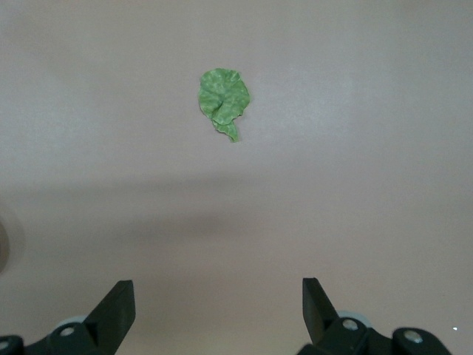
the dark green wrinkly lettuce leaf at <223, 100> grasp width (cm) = 9.8
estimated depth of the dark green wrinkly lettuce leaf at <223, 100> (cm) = 58.0
